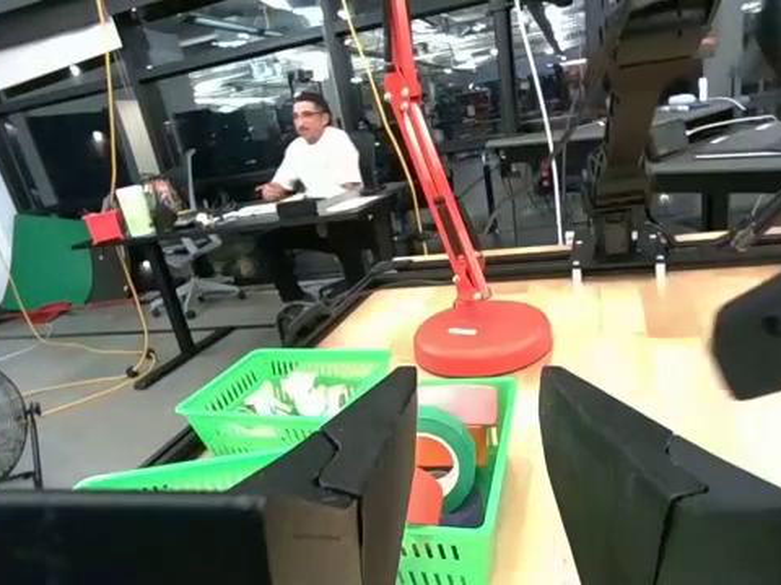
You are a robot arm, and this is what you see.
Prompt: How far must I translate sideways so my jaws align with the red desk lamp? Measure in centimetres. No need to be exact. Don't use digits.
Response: Right five centimetres.

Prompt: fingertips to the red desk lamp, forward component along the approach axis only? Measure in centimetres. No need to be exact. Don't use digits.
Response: Thirty-nine centimetres.

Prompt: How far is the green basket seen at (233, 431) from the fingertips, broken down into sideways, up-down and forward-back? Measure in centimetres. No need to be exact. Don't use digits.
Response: Left seventeen centimetres, down nineteen centimetres, forward twenty-six centimetres.

